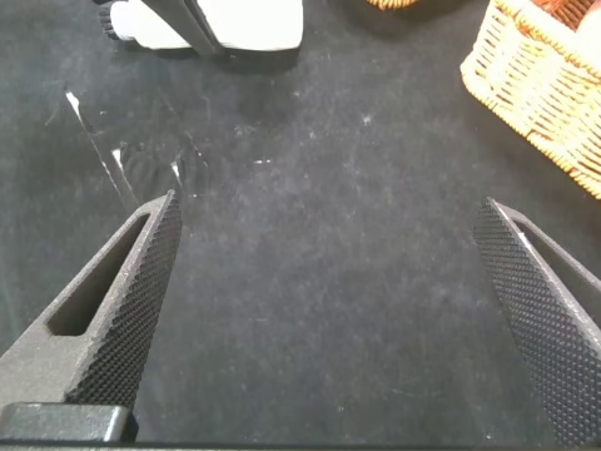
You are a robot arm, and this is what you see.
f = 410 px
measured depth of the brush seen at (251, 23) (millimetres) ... 286
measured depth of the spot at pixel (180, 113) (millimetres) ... 289
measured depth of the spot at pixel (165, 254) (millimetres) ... 116
